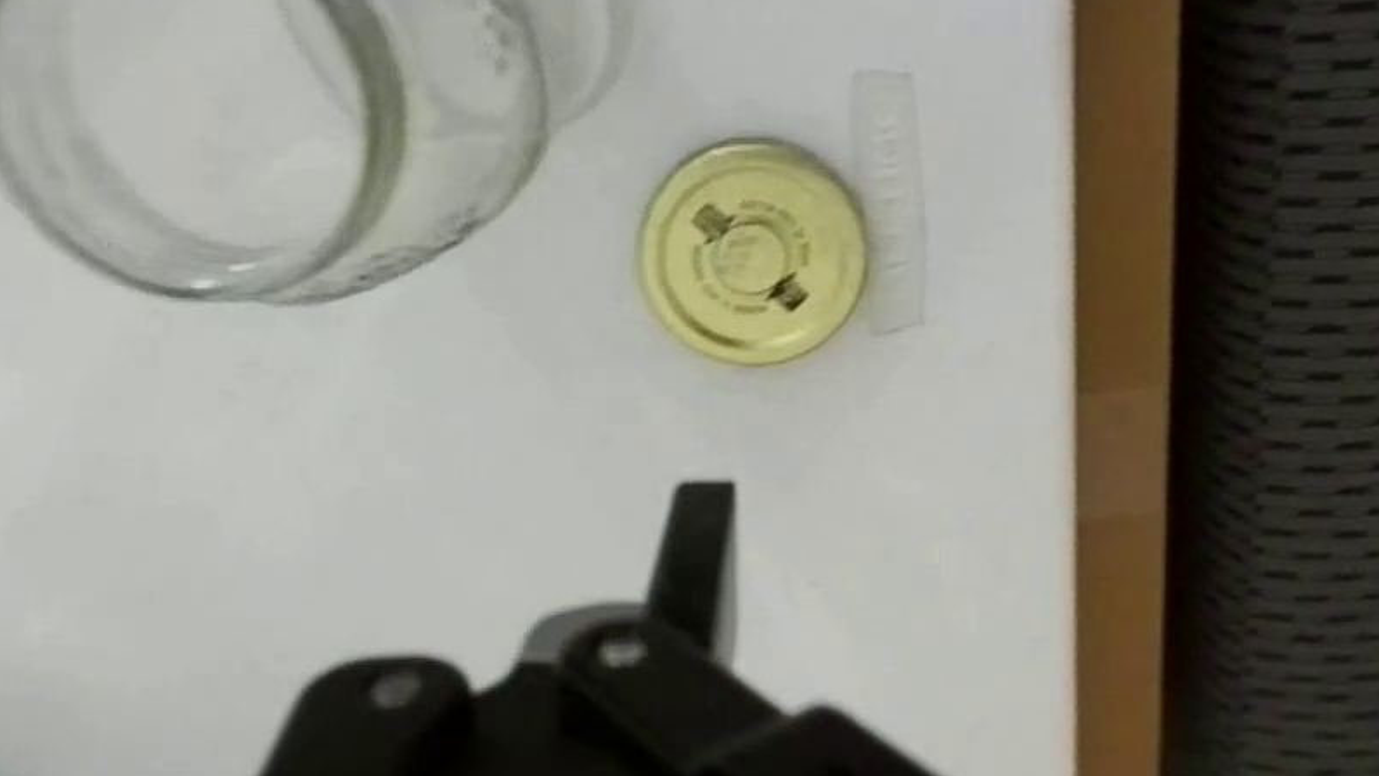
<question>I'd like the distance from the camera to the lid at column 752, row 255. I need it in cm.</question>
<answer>Approx. 36.3 centimetres</answer>
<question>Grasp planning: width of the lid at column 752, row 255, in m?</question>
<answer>Approx. 0.066 metres</answer>
